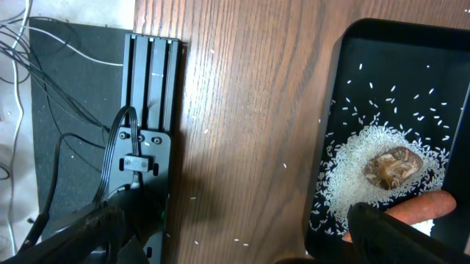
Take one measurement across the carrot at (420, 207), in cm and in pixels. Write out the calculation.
True size ~ 2.7 cm
Endpoints: (417, 197), (425, 220)
Apparent size = sqrt((425 - 417)**2 + (220 - 197)**2) = 24 px
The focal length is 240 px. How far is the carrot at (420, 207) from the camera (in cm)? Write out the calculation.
Distance from the camera = focal length * true size / apparent size = 240 * 2.7 / 24 = 27.0 cm
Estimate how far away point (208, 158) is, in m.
0.302
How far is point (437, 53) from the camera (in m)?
0.271
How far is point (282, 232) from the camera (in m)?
0.319
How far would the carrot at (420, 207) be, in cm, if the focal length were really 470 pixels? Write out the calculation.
Distance from the camera = focal length * true size / apparent size = 470 * 2.7 / 24 = 52.9 cm
